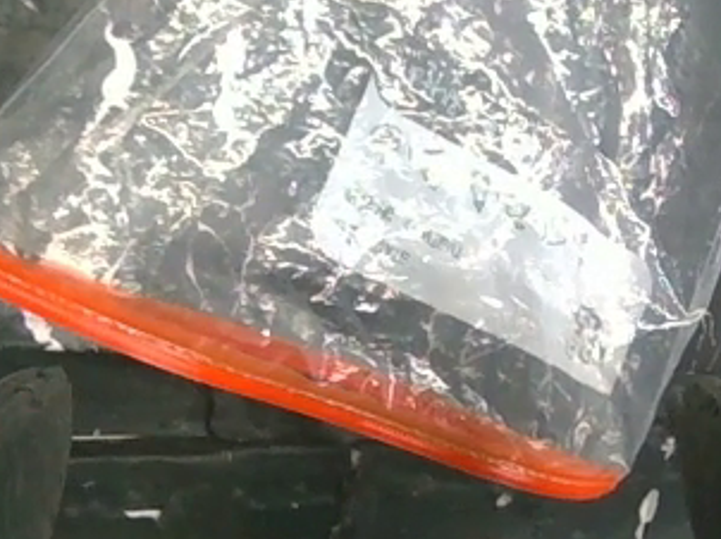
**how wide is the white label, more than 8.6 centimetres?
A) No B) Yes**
A)

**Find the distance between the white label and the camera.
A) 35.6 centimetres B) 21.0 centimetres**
A)

